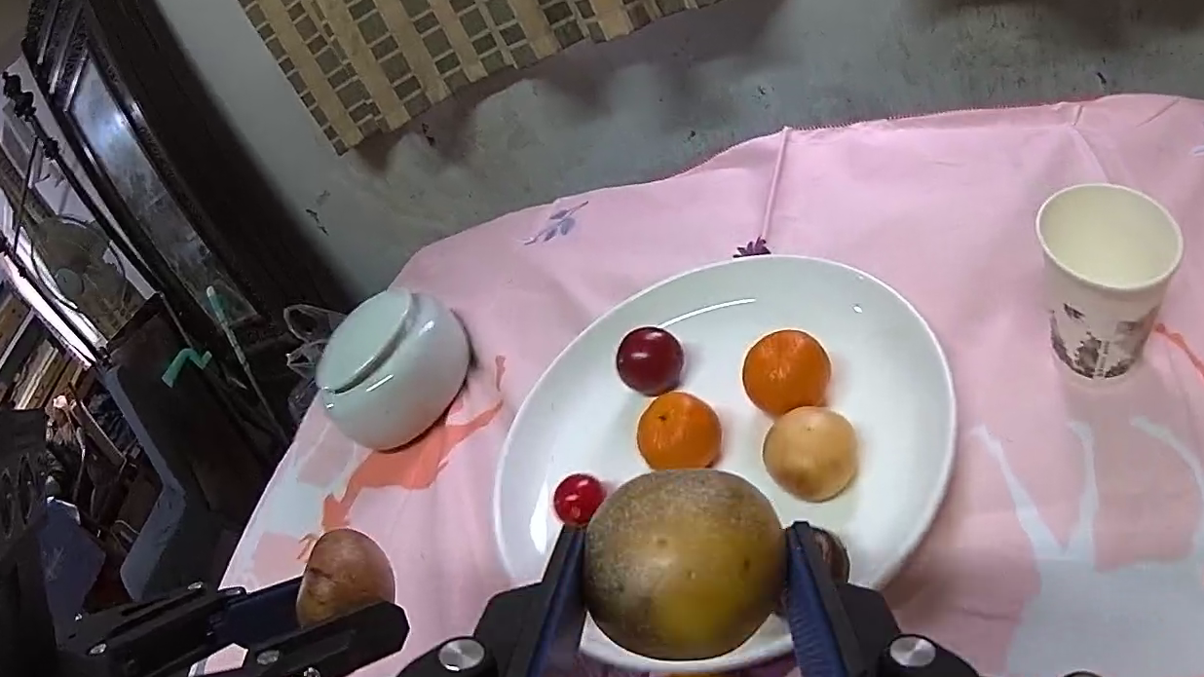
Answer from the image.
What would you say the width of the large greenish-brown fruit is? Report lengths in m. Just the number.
0.038

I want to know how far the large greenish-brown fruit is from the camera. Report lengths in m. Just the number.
0.101

